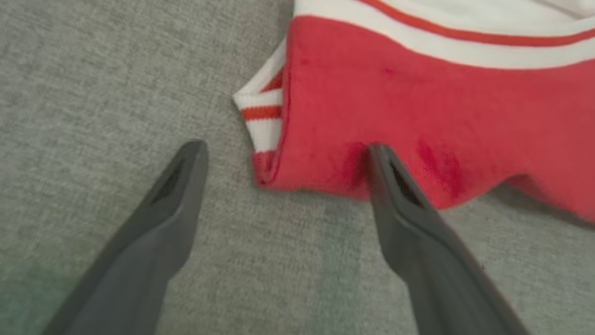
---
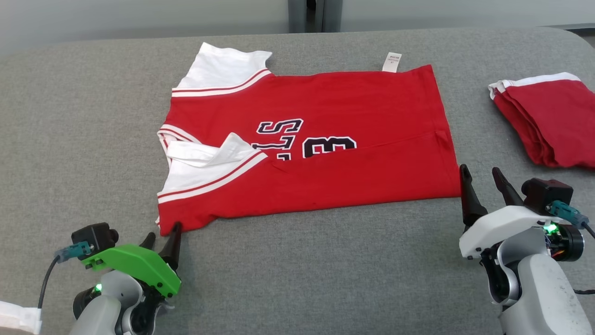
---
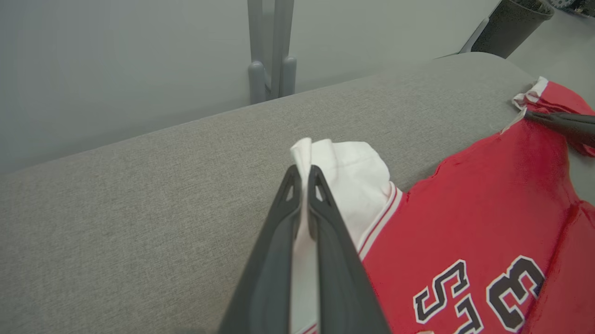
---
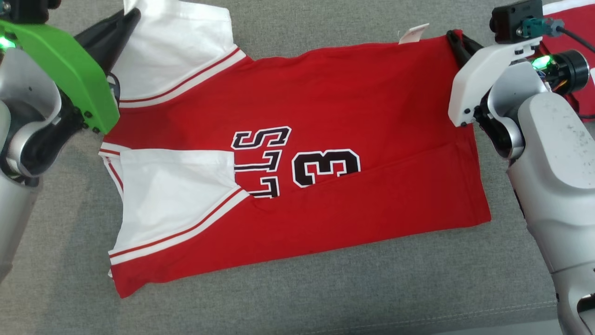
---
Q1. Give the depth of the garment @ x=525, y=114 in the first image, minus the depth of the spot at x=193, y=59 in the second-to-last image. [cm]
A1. -33.0

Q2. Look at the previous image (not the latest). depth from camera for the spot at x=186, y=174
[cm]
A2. 23.1

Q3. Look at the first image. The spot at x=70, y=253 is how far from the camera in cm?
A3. 8.4

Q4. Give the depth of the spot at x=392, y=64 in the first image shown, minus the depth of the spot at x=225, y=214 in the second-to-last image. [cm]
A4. -9.6

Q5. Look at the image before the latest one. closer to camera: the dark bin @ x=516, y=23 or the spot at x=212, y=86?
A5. spot at x=212, y=86

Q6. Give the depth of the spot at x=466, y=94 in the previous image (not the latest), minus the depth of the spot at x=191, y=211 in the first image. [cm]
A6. 28.0

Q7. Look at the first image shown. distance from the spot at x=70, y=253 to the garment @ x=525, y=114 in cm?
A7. 13.9

